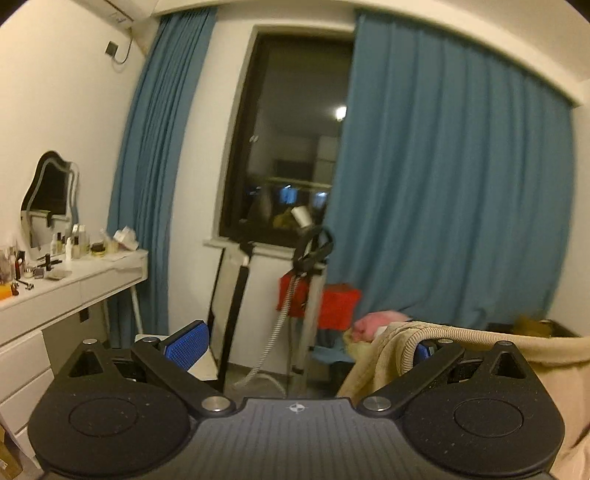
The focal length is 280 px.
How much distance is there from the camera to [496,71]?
1086 millimetres

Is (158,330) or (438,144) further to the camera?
(158,330)

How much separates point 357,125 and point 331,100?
35.0 cm

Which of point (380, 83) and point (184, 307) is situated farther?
point (184, 307)

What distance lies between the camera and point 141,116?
136.2 cm

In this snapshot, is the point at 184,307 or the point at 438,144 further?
the point at 184,307

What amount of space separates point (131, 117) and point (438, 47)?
1979mm

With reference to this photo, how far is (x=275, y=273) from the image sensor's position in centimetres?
159.9

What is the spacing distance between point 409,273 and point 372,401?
145.3 cm

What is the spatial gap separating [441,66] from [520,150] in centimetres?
68.7

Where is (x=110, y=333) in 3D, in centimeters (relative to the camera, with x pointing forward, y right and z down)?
(159.2, -136.1, 52.9)

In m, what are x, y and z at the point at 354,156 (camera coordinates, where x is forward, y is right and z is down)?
(1.356, 0.289, -0.544)

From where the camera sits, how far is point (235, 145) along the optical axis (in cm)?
157.5

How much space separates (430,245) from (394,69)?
1019mm

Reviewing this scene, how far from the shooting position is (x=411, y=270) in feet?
4.566

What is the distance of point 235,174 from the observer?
160.7 cm

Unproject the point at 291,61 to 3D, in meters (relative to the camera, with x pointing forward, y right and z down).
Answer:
(1.470, -0.053, -1.304)

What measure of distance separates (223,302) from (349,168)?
91.8 centimetres

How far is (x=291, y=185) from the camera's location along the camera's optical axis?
5.251ft

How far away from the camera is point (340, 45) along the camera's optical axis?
1.421m

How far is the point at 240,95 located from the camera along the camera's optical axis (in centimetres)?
148.1
